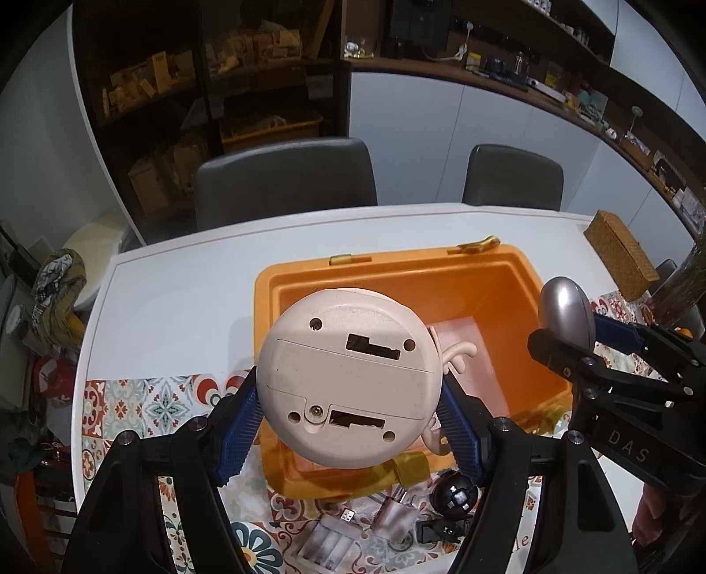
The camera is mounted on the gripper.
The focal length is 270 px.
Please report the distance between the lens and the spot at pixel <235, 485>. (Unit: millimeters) It's about 244 millimeters away.
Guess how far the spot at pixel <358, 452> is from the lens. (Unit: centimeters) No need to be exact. Maybe 8 centimeters.
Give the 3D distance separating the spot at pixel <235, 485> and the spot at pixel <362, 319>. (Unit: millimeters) Around 295 millimeters.
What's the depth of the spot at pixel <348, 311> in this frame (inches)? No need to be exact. I'd say 4 inches.
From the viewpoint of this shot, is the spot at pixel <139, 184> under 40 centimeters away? no
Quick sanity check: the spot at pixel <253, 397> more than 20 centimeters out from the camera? no
